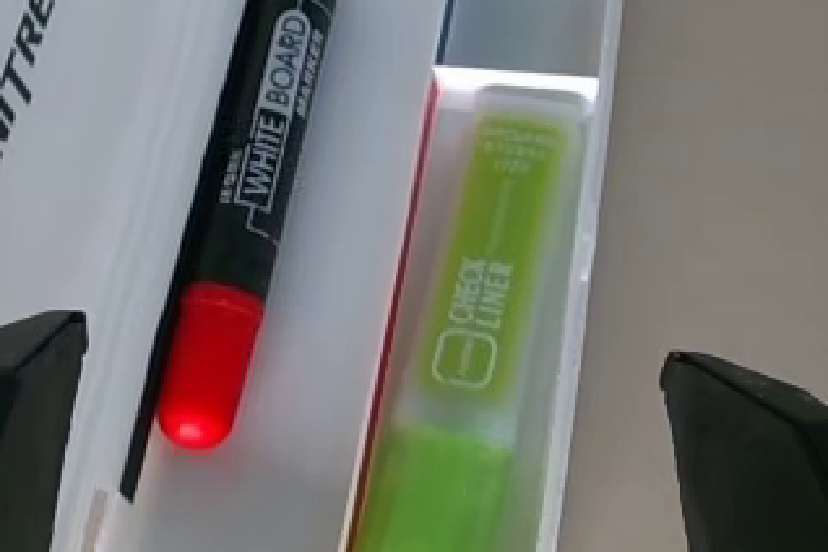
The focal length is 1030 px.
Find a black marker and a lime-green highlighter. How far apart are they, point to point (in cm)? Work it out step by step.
Black marker: at (266, 97), depth ~ 23.3 cm
Lime-green highlighter: at (428, 527), depth ~ 19.7 cm
Difference across the image ~ 9.6 cm
Depth difference = 23.3 - 19.7 = 3.6 cm
Straight-line distance = sqrt(difference across the image**2 + depth difference**2) = sqrt(9.6**2 + 3.6**2) = 10.3 cm
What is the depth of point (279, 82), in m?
0.235
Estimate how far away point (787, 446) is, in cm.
9.4
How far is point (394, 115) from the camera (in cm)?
23.9
